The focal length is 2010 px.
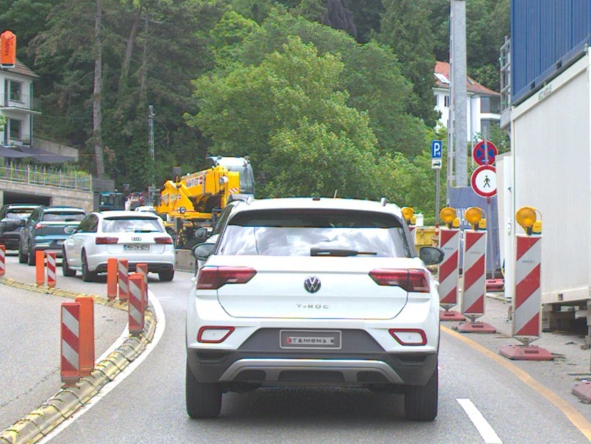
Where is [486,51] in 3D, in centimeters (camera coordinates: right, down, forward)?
(493, -435, 5155)

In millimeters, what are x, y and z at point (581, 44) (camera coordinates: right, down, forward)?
(3447, -2115, 24059)

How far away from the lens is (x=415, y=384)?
13153mm

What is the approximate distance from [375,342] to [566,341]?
35.1 feet

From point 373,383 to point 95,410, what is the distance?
266cm

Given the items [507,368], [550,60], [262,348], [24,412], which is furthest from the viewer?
[550,60]

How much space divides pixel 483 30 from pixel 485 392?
117 ft

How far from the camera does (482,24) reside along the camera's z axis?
169ft

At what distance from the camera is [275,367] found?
13027 millimetres

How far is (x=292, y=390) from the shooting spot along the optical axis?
13.2 meters

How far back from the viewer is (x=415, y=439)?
1325cm

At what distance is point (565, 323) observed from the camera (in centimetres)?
2508

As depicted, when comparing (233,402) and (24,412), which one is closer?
(233,402)

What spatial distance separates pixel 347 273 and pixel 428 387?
0.91 meters

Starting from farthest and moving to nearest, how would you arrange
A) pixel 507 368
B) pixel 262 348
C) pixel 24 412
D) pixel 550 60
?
pixel 550 60, pixel 507 368, pixel 24 412, pixel 262 348

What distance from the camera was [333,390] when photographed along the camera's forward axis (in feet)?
43.1

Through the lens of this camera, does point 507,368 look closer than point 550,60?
Yes

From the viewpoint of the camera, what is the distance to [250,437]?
13.2m

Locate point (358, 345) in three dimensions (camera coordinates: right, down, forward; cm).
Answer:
(41, 79, 1307)

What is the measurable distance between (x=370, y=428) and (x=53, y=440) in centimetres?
233

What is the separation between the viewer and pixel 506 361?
20105 mm

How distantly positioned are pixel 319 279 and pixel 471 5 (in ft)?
129
